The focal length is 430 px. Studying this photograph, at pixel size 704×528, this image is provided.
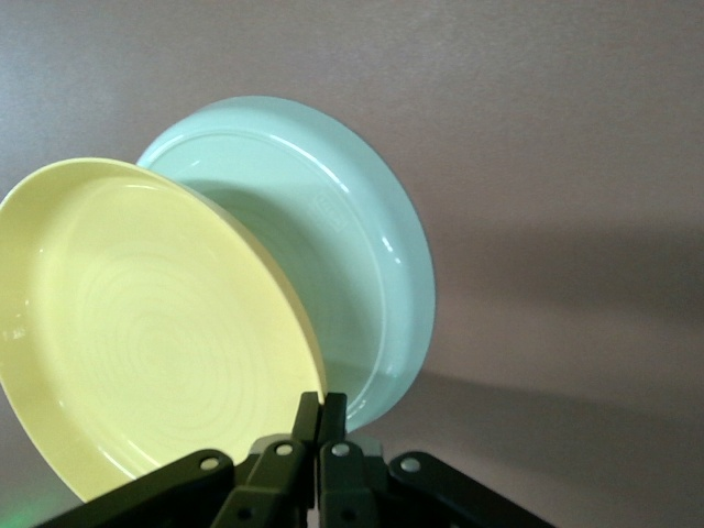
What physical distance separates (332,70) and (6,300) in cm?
19.9

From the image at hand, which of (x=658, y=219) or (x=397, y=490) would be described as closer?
(x=397, y=490)

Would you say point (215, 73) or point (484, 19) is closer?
point (484, 19)

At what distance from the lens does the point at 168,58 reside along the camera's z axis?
0.207 metres

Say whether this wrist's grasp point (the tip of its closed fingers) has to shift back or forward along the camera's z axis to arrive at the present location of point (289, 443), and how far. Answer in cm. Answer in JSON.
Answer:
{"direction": "back", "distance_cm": 4.4}

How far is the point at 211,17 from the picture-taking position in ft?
0.632

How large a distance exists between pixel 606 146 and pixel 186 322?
0.186 metres

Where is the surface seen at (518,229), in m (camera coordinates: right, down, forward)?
(0.064, -0.014, 0.166)

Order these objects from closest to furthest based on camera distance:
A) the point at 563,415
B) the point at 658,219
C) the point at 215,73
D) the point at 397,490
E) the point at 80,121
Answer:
the point at 397,490 < the point at 658,219 < the point at 563,415 < the point at 215,73 < the point at 80,121

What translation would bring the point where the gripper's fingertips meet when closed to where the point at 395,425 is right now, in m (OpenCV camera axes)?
(0.031, 0.019, 0.046)

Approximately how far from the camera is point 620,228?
0.499 ft

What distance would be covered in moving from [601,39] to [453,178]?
0.066 meters

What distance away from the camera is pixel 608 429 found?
0.171m

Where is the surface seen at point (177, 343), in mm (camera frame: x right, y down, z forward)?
(-84, 37, 202)

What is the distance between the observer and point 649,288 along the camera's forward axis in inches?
6.04

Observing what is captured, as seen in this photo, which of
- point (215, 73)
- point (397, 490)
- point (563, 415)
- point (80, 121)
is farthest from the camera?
point (80, 121)

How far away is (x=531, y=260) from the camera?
0.167m

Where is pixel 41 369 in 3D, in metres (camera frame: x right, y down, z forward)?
(-0.171, 0.056, 0.230)

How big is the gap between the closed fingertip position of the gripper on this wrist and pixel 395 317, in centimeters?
5.1

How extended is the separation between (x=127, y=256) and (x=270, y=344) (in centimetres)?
8.1

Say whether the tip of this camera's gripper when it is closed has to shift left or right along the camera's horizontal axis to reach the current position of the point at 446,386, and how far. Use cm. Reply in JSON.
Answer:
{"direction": "right", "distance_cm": 5.3}

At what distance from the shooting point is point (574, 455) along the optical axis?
0.179 meters

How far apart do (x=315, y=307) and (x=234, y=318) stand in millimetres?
36

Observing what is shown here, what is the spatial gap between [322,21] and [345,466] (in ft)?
0.546

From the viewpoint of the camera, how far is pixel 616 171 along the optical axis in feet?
0.487

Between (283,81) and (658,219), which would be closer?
(658,219)

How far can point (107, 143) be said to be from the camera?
236 mm
